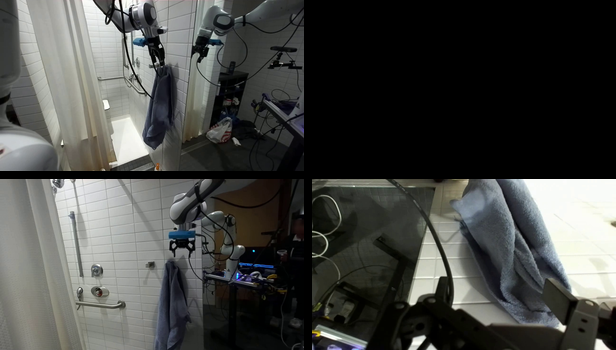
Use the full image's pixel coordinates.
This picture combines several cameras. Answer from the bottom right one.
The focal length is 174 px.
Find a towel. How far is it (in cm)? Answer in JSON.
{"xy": [492, 226], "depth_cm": 35.3}
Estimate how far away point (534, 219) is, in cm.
34.7
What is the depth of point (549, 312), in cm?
28.3
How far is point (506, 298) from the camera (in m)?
0.29
